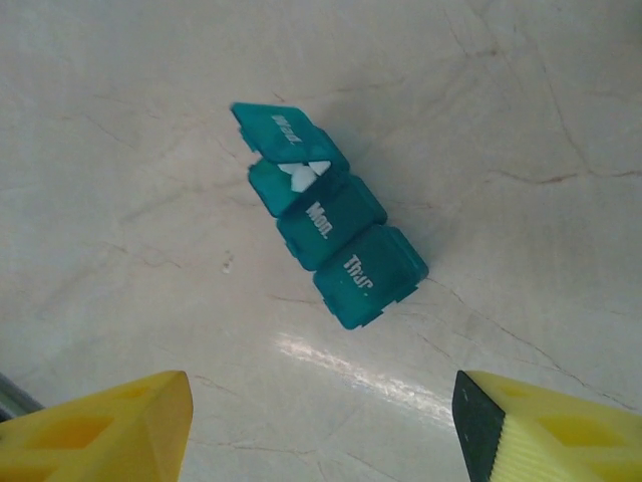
I'm trying to figure out if the spot at pixel <368, 75> or the spot at pixel <280, 417> is closer to the camera. Which?
=> spot at pixel <368, 75>
depth from camera for the teal pill box seen at <331, 215>
Use mm. Leave out the unit.
=> 160
In this picture, how far from the camera is the spot at pixel <227, 439>? Use mm. Leave out the unit.
=> 223
